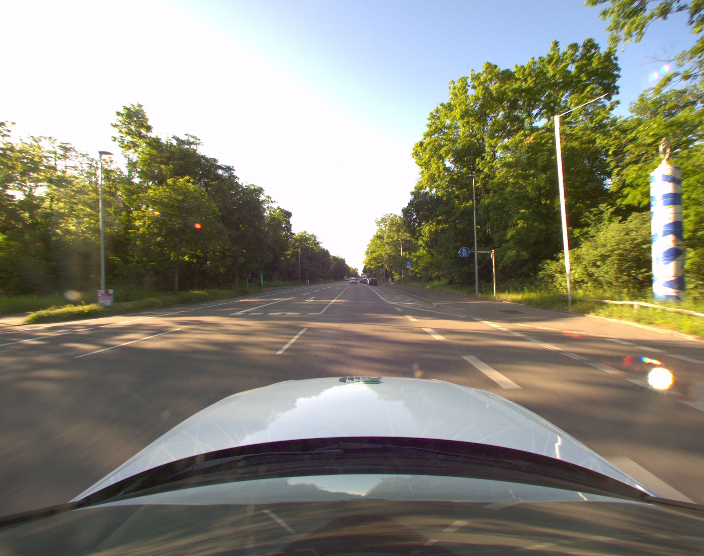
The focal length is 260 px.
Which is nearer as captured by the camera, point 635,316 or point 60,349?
point 60,349

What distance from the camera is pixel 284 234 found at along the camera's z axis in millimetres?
64851

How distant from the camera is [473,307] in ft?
41.8

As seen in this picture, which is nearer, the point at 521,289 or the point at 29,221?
the point at 521,289

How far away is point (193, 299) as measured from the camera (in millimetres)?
19300

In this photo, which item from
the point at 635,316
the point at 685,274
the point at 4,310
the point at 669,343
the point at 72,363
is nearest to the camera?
the point at 72,363

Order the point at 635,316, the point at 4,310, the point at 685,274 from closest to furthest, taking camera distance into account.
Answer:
the point at 635,316, the point at 685,274, the point at 4,310

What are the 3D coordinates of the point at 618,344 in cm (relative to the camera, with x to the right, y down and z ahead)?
(586, 150, 591)

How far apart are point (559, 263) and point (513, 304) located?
11.8 feet

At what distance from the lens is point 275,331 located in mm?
7765

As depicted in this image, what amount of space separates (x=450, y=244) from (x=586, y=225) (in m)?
9.01

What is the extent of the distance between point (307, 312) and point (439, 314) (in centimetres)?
578

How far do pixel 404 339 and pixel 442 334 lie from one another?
1328 millimetres

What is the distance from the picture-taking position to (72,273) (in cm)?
2354

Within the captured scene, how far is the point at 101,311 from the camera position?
1344cm

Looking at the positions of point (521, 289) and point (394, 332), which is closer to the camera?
point (394, 332)

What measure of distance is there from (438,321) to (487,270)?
54.1 ft

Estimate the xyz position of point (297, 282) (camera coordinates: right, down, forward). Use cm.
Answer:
(-1636, 153, 7179)

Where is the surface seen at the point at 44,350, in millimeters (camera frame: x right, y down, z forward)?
(-7134, 1664, 6017)

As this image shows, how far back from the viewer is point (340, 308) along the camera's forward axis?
13229 mm

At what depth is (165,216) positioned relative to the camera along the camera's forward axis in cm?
1815

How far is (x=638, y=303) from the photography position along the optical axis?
8.23 metres

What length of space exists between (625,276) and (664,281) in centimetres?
301
